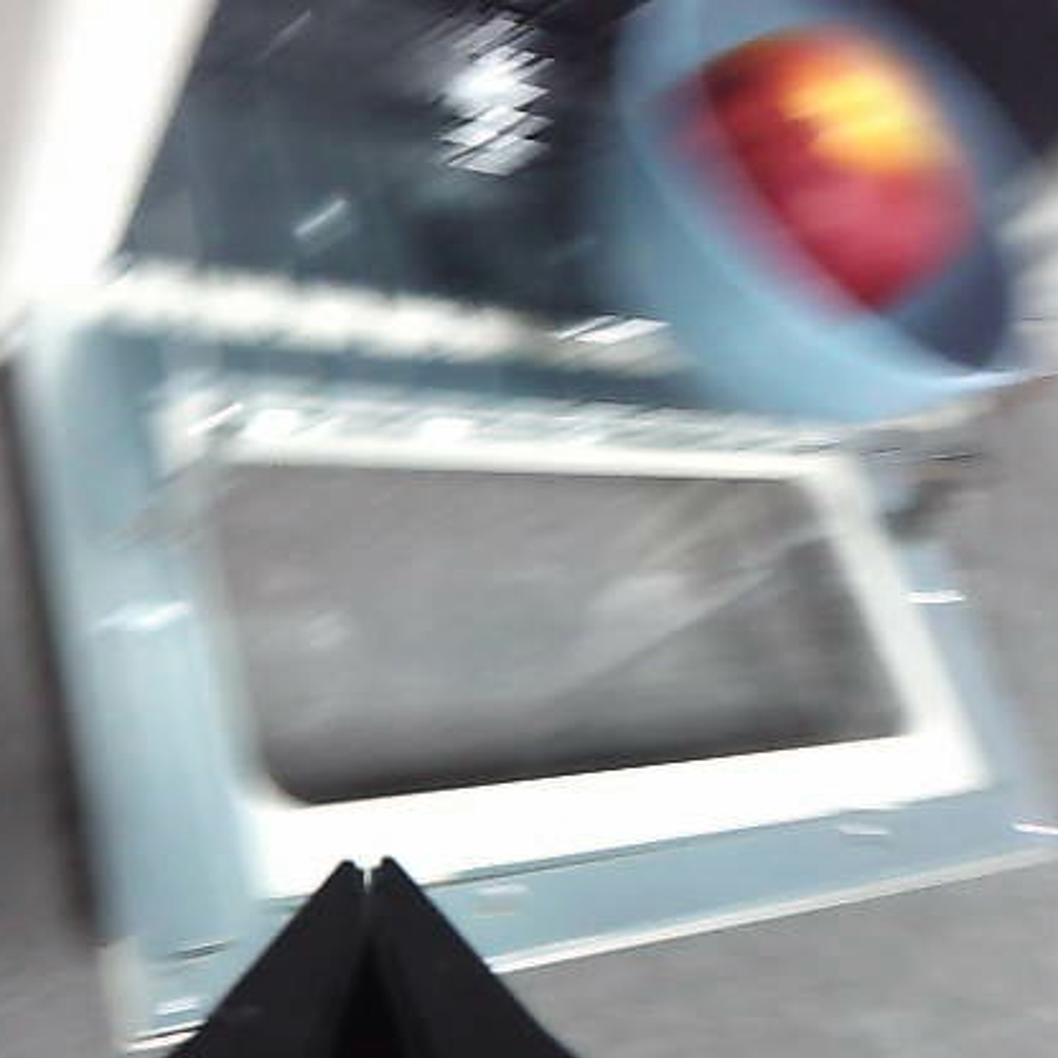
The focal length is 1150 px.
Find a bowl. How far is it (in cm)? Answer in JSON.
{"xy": [670, 283], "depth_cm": 32.6}
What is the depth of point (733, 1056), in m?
0.322
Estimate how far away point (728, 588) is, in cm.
40.3
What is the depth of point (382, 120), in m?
0.378
